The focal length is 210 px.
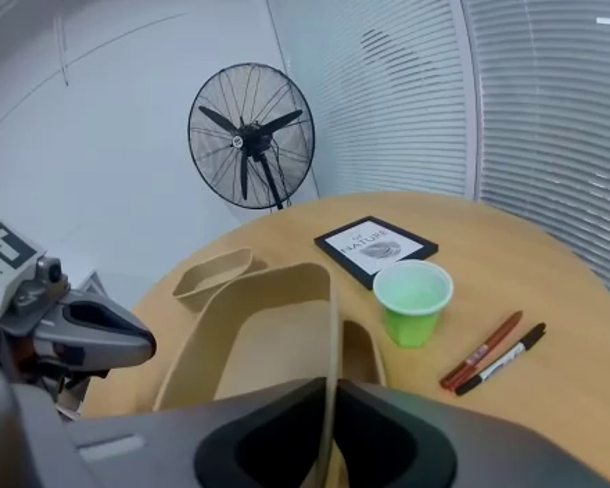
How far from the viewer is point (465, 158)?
1.624 ft

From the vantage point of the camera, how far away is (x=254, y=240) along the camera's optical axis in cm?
58.6

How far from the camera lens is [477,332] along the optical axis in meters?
0.172

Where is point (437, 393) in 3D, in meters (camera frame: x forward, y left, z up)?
(0.138, -0.119, -0.134)

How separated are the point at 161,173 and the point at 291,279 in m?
1.583

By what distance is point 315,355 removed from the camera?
139mm

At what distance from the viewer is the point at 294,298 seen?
0.177 meters

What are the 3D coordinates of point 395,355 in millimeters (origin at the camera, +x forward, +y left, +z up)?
(187, -95, -117)

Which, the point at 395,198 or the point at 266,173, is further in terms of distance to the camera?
the point at 266,173

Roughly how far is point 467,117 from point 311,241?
1.762ft

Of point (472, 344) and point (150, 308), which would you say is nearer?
point (472, 344)

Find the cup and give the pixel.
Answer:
(413,301)

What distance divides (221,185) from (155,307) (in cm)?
96.3

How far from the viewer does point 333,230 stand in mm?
467

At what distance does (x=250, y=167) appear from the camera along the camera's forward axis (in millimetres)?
1195

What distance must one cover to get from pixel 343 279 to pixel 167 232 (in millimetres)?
1553

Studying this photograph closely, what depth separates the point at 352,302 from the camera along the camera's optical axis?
10.83 inches

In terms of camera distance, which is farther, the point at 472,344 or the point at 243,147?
the point at 243,147
